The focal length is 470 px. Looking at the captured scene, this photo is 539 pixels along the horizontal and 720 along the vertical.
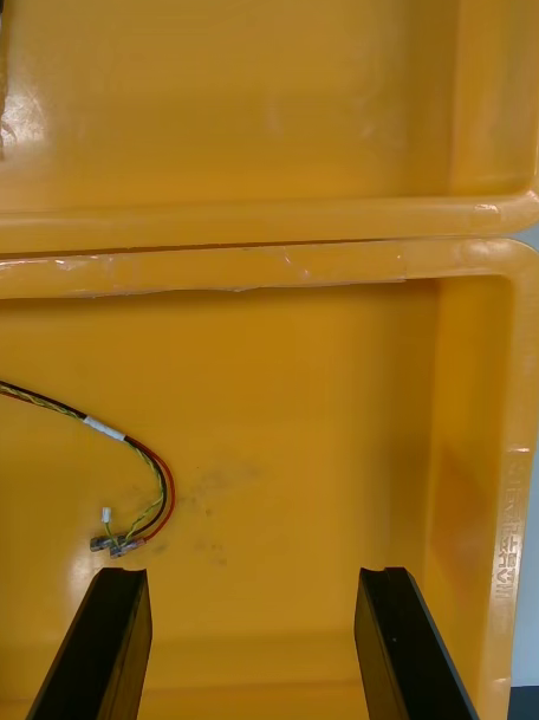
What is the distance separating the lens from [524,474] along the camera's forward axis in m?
0.208

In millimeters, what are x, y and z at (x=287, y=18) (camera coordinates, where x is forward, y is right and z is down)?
(215, 9, -160)

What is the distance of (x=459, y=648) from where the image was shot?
25.6 cm

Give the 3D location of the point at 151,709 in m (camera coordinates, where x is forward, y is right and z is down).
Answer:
(0.299, -0.076, 0.227)

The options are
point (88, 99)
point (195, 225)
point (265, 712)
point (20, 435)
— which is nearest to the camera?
point (195, 225)

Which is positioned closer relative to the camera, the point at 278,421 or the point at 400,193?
the point at 400,193

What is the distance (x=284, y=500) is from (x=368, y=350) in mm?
101

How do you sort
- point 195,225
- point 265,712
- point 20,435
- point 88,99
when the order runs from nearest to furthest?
point 195,225, point 88,99, point 20,435, point 265,712

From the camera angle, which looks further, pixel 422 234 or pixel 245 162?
pixel 245 162

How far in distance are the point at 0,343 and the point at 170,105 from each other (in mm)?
151

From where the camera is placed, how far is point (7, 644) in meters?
0.293

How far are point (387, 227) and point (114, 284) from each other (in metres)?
0.107

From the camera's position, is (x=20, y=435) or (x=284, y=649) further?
(x=284, y=649)

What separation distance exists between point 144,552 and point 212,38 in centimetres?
28.0

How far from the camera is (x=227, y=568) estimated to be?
0.941 ft

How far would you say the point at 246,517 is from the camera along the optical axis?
10.98 inches

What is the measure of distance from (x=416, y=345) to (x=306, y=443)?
0.271ft

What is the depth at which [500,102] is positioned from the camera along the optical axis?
0.197 meters

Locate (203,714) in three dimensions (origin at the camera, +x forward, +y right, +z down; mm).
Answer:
(298, -42, 229)

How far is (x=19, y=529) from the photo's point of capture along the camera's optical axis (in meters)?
0.272

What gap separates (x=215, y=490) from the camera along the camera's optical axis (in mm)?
273

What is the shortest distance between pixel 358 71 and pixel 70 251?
0.529ft

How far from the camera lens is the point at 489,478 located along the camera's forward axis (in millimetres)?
215
